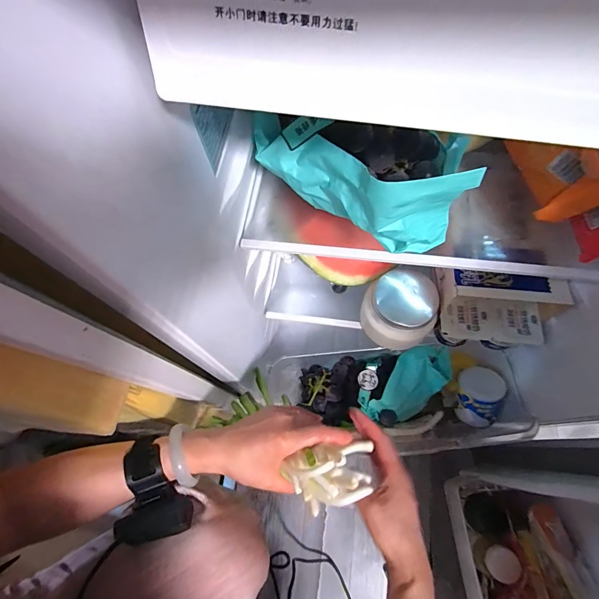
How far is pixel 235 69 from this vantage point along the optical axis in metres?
0.160

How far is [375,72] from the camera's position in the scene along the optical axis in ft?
0.503

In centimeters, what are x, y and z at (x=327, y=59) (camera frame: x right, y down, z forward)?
(1.2, -10.6, 15.3)

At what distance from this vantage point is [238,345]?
446 millimetres

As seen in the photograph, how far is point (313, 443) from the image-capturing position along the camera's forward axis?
356 mm

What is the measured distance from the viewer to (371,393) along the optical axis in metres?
0.527

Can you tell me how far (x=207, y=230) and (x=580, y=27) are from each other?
9.53 inches

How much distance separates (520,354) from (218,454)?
0.429 m

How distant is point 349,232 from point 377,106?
0.803 ft

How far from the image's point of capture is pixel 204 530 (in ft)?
1.182

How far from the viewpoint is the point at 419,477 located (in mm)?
683

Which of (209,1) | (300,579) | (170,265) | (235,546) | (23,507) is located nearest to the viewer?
(209,1)

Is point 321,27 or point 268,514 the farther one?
point 268,514

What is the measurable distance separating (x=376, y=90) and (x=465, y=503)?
0.587 meters

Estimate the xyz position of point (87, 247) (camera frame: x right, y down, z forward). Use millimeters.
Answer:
(-104, -25, 170)

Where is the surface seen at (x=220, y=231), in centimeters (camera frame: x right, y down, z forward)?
(-7.1, -6.2, 31.4)

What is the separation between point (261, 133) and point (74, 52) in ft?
0.680

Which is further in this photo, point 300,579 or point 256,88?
point 300,579

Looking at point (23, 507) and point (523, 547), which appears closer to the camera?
point (23, 507)

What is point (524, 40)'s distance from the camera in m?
0.137

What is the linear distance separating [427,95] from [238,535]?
1.371 feet

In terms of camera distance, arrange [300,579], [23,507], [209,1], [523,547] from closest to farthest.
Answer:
1. [209,1]
2. [23,507]
3. [523,547]
4. [300,579]

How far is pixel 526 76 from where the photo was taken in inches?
5.74
